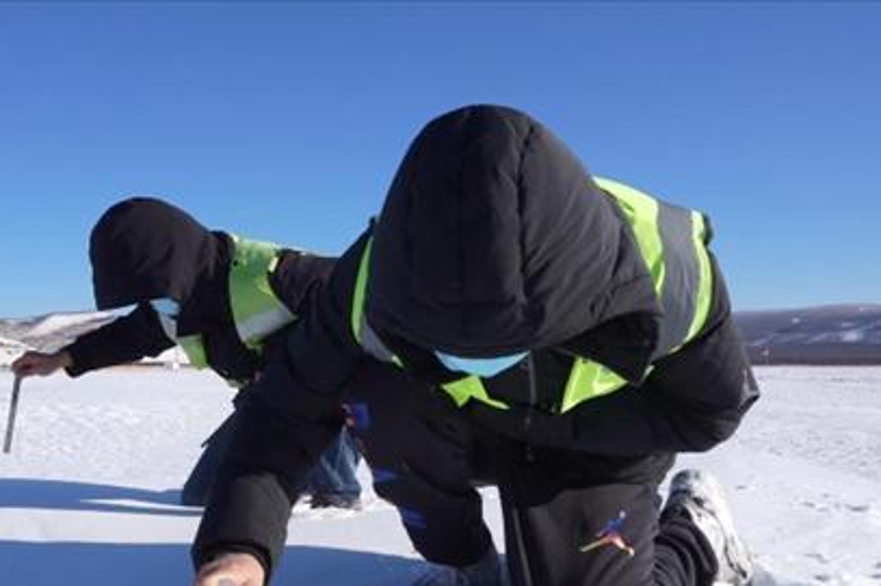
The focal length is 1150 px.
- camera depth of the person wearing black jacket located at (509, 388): 184.5 cm.
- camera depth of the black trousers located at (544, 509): 198.6 cm.
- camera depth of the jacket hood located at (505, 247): 141.5 cm.
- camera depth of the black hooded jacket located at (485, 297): 144.2 cm.
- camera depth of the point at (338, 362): 193.1 cm.
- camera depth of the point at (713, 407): 185.0 cm.
